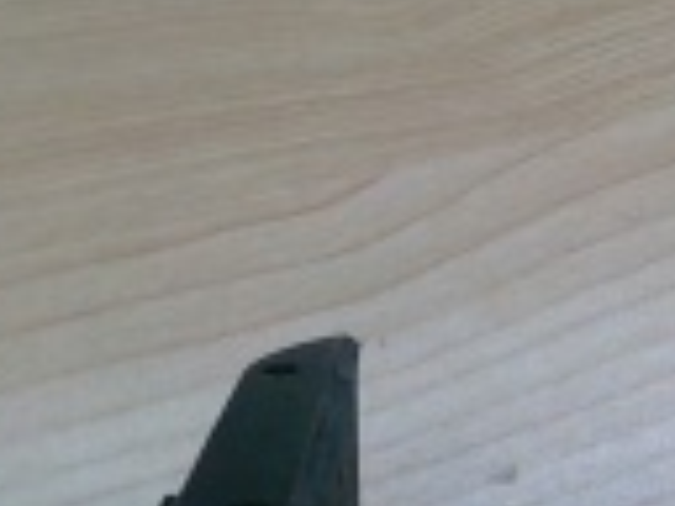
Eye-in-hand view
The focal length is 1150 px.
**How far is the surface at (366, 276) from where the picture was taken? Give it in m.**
0.174 m

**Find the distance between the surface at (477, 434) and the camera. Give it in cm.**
15.6 cm

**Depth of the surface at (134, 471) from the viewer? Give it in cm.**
15.3 cm

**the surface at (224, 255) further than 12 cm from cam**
yes

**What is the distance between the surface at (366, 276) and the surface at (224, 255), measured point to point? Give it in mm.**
22 mm

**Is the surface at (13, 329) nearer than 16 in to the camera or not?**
yes

